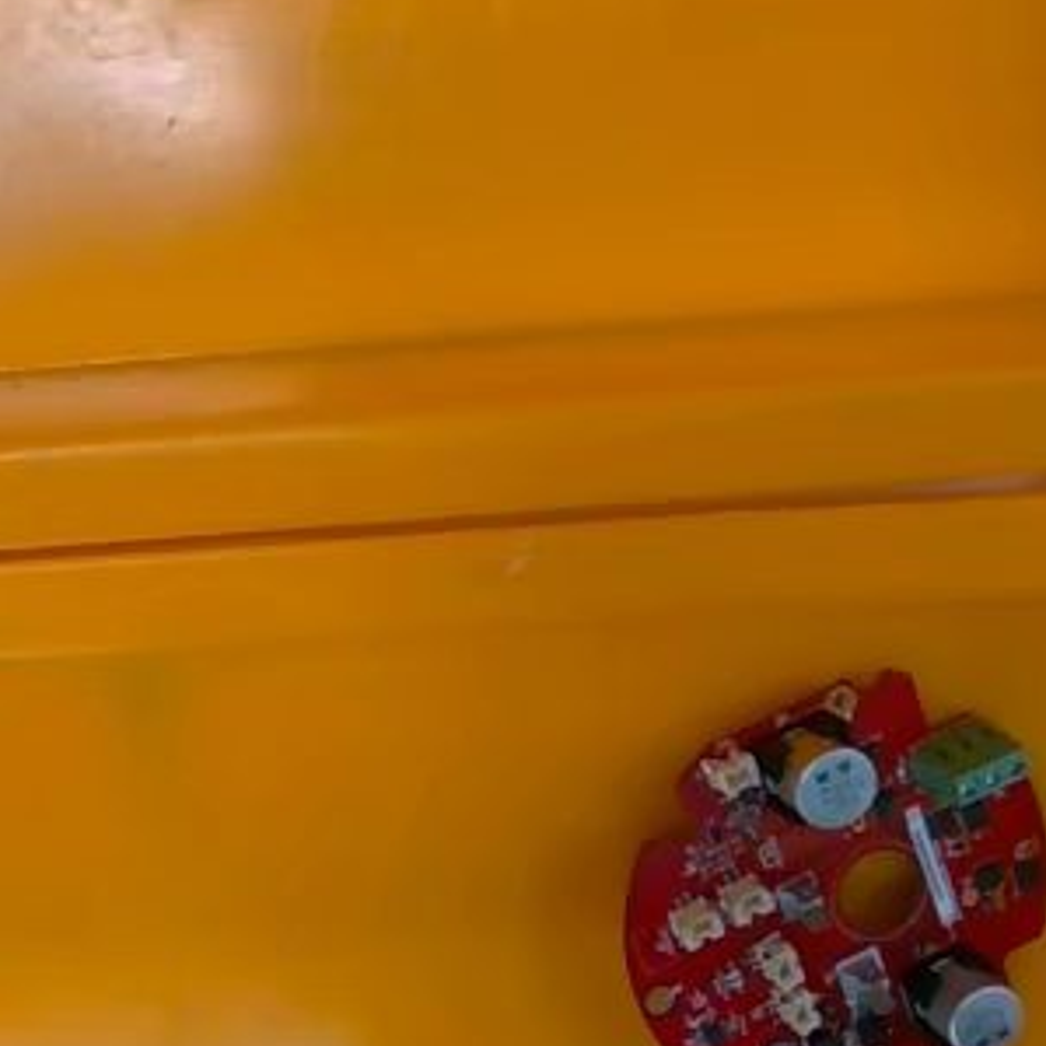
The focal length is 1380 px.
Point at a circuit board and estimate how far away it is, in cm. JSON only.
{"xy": [753, 949], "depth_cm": 27.4}
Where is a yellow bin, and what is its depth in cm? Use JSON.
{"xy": [159, 421], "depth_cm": 20.7}
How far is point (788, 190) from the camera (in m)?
0.24
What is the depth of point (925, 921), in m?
0.28
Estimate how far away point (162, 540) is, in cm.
19.9
